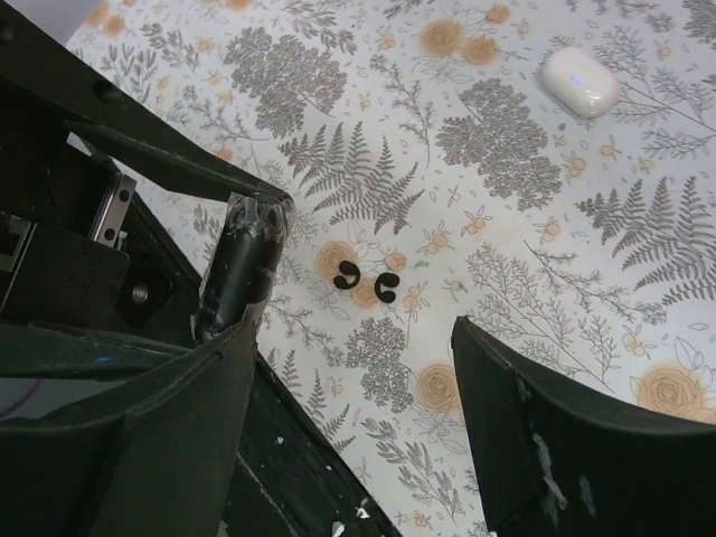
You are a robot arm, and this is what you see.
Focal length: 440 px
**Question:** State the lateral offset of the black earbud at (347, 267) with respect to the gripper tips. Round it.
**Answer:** left by 1 cm

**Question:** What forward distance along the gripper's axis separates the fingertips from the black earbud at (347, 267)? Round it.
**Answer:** 18 cm

